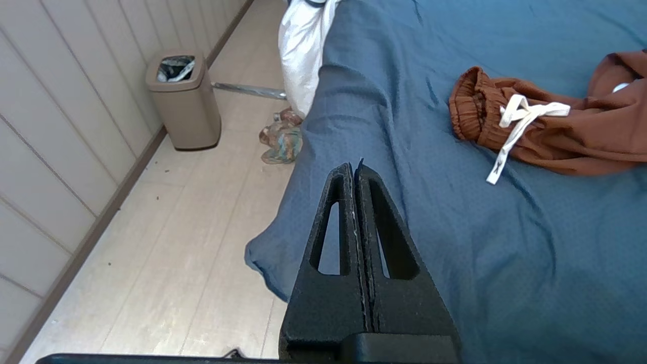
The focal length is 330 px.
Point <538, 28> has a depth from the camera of 26.9 inches.
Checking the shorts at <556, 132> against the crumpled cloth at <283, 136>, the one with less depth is the shorts.
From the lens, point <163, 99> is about 39.7 inches away.
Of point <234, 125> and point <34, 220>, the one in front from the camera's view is point <34, 220>.
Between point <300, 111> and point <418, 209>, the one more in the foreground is point <418, 209>.
